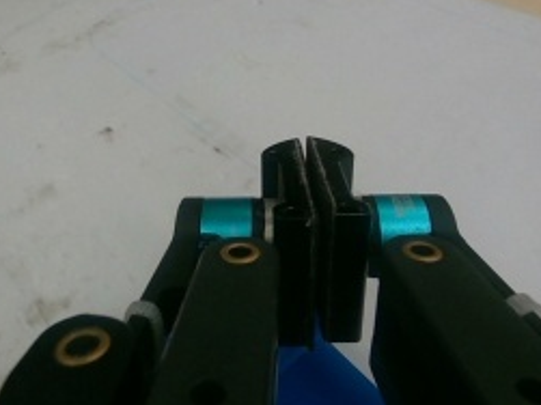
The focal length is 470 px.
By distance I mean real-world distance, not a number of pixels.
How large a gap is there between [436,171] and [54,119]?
236 millimetres

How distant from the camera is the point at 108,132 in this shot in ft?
0.936

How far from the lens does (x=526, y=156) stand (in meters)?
0.236

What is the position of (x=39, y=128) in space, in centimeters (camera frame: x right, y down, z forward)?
(-15.0, -4.8, 29.7)

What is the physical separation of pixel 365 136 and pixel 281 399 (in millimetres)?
143

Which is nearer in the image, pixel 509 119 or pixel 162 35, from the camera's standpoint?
pixel 509 119

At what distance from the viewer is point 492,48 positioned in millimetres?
286

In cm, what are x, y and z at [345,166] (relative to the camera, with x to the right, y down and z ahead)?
(1.6, -0.8, 10.2)

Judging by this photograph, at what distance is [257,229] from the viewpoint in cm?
9.0

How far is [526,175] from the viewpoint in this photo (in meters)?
0.230

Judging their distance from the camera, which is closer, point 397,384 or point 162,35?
point 397,384

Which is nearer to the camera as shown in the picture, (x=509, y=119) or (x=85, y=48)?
(x=509, y=119)

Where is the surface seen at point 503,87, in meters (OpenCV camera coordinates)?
(0.132, -0.066, 0.266)

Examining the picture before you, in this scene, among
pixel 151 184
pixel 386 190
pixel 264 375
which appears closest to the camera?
pixel 264 375

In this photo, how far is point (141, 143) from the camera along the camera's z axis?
0.276 metres

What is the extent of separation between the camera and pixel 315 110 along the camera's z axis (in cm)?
27.3

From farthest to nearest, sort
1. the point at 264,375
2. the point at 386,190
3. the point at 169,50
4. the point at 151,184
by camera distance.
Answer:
the point at 169,50
the point at 151,184
the point at 386,190
the point at 264,375

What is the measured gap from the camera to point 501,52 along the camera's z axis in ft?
0.928

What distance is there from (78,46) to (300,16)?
0.169m

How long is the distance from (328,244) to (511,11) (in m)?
0.294

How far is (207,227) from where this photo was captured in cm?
8.9

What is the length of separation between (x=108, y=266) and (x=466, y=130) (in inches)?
7.77

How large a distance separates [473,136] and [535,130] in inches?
1.24
